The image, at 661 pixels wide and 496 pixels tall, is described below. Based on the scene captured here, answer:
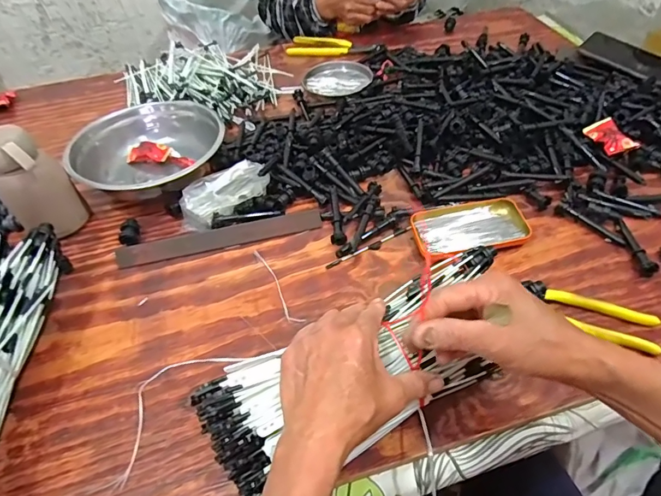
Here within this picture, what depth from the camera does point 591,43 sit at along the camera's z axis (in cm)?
90.3

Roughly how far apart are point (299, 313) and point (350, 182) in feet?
0.742

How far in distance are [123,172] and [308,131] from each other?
1.009ft

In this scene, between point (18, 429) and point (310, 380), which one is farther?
point (18, 429)

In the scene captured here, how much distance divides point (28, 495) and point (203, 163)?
45.3 centimetres

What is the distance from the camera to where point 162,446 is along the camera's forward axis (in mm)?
428

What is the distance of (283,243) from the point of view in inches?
23.19

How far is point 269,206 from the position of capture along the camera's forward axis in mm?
618

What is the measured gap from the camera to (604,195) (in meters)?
0.573

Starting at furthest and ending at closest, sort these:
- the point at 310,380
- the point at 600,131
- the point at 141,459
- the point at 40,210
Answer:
the point at 600,131
the point at 40,210
the point at 141,459
the point at 310,380

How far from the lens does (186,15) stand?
143.2cm

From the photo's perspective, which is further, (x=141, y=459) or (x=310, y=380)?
(x=141, y=459)

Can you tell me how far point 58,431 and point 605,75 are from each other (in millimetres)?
1014

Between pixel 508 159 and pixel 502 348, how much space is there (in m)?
0.423

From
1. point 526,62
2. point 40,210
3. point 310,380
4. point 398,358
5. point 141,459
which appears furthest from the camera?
point 526,62

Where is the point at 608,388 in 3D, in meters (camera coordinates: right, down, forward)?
(0.198, 0.100, 0.294)

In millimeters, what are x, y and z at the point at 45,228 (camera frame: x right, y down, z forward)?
(-324, -22, 516)

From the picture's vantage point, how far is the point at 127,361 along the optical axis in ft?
1.621

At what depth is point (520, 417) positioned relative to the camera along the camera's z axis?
1.341 ft

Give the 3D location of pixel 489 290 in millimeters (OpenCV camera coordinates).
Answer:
(120, 32, 317)

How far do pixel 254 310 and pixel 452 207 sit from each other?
0.300m

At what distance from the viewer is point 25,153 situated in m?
0.549

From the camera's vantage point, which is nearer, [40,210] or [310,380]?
[310,380]
